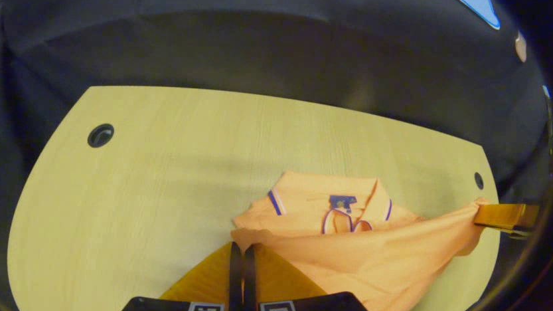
Please compare point (230, 214) and point (373, 96) and say which is nearer to the camera.
point (230, 214)
For point (412, 78) and point (79, 238), which is farther from the camera?
point (412, 78)
depth from camera for point (116, 285)
Measure in cm.
16.5 cm
which one closer to camera, point (137, 270) or point (125, 150)?
point (137, 270)
What distance is there between point (79, 238) and point (125, 150)? Measure in cm.
18.0 cm
For the log: distance between point (137, 270) and point (230, 214)? Measure in cm.
15.4 cm
